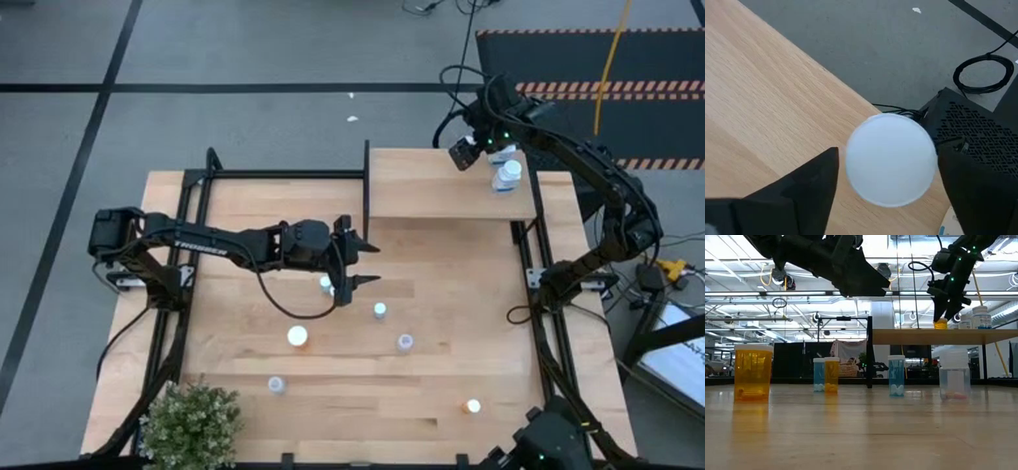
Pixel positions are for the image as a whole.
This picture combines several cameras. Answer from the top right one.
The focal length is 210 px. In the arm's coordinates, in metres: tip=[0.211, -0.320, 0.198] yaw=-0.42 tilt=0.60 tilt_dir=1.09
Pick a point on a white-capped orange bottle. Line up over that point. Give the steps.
White-capped orange bottle: pixel (891, 160)
Going straight down, the gripper lands at: (888, 154)
Error right in the image: about 0.000 m
Error up in the image: about -0.003 m
Image right, in the arm's axes = (cos(yaw), sin(yaw)) = (cos(-0.42), sin(-0.42)) = (0.913, -0.408)
Image up, in the arm's axes = (-sin(yaw), cos(yaw)) = (0.408, 0.913)
Move = error right * image right + error up * image up = 0.000 * (0.913, -0.408) + (-0.003) * (0.408, 0.913) = (-0.001, -0.003) m
Target = tip + move = (0.211, -0.320) + (-0.001, -0.003) = (0.210, -0.323) m
Length of the move = sqrt((-0.001)^2 + (-0.003)^2) = 0.003 m
Lined up already (within 0.02 m)? 0.003 < 0.02, so yes
